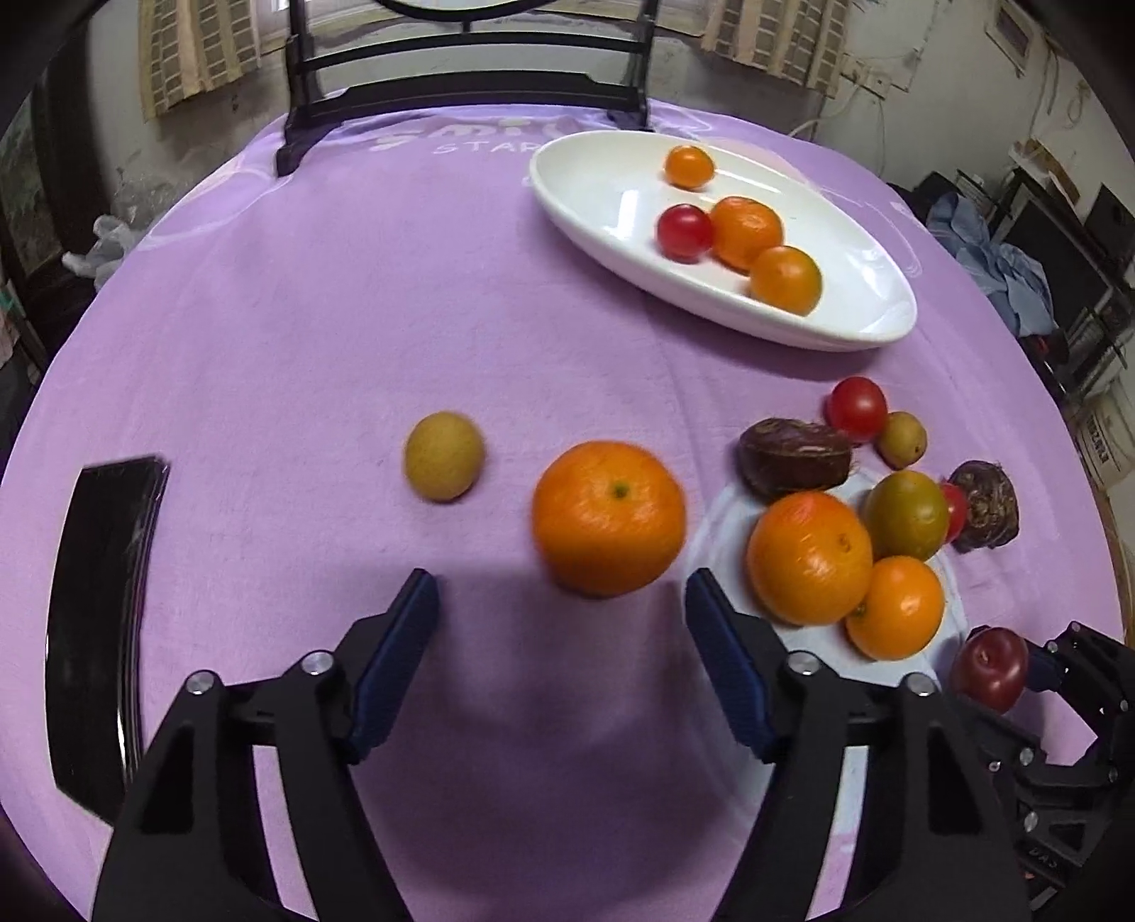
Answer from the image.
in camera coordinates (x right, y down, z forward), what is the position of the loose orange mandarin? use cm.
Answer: (1.2, 1.2, 10.8)
